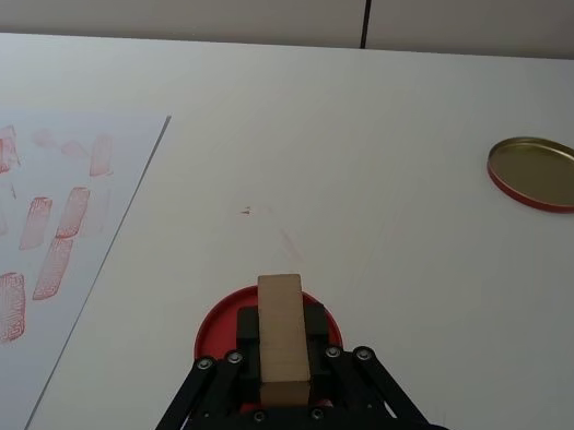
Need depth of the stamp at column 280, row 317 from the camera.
about 6.4in
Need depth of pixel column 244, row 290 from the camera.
about 8.3in
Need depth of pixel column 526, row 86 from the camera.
about 13.8in
